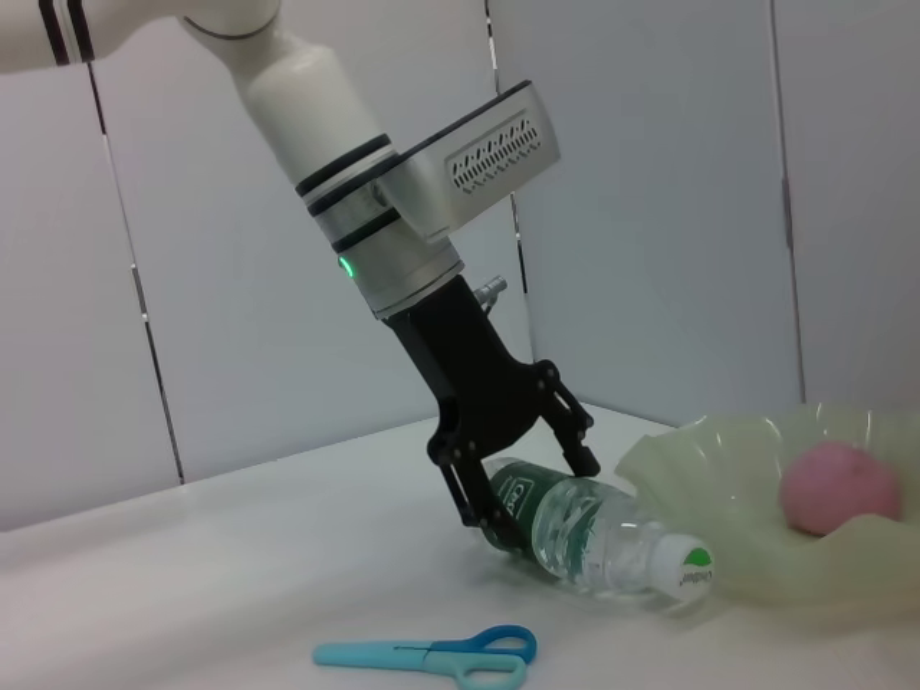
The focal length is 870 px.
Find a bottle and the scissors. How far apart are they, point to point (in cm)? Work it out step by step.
Bottle: at (592, 538), depth ≈ 48.2 cm
Scissors: at (457, 660), depth ≈ 44.4 cm
Offset in the image plane ≈ 9.1 cm
Depth offset = 48.2 − 44.4 = 3.8 cm
Straight-line distance = √(offset in the image plane² + depth offset²) = √(9.1² + 3.8²) = 9.9 cm
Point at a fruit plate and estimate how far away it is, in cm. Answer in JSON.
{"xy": [707, 475], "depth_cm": 58.6}
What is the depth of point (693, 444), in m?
0.59
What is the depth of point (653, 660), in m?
0.43
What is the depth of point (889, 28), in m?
0.52
